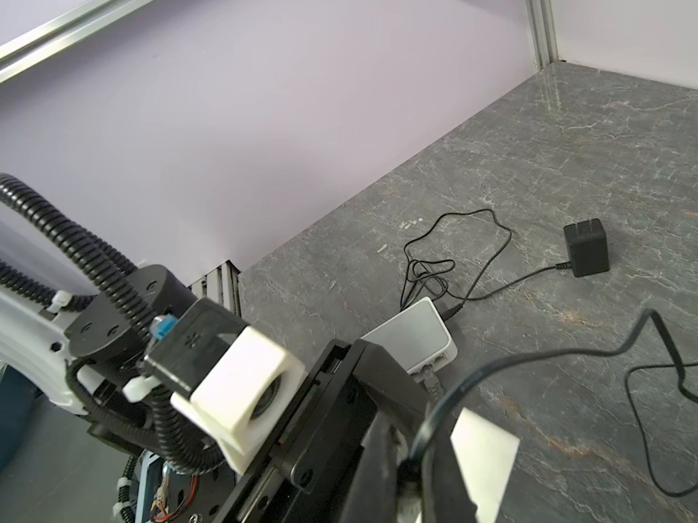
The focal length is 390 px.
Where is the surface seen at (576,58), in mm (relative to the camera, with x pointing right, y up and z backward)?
(434, 361, -648)

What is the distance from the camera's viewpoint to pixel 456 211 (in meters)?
0.53

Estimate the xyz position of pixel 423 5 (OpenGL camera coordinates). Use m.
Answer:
(0.129, 0.411, -0.610)

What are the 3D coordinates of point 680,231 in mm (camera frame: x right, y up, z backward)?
(337, 27, -347)

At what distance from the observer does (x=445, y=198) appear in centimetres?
56.5

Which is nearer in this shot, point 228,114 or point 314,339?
point 314,339

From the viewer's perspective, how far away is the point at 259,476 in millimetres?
209

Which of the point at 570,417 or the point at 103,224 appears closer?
the point at 570,417

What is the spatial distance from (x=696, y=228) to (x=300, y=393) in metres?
0.40

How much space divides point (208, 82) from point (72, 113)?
0.18m

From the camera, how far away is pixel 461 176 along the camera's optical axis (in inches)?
22.74

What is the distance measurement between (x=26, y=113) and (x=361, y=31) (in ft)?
1.55

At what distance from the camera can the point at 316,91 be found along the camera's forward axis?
637 mm

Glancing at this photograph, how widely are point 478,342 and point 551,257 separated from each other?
12.4 cm

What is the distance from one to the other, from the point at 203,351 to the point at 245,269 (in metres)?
0.63

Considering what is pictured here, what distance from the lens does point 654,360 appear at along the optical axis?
29.7 cm

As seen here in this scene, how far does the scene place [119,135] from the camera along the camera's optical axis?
598mm

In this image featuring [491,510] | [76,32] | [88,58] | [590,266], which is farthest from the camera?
[88,58]

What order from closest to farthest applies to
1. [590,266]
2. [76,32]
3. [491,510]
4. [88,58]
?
1. [491,510]
2. [590,266]
3. [76,32]
4. [88,58]

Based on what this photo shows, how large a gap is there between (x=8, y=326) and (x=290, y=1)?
0.50 metres

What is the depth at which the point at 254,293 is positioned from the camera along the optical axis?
0.64 meters

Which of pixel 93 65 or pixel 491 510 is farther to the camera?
pixel 93 65

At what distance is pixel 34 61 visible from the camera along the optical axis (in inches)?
20.00
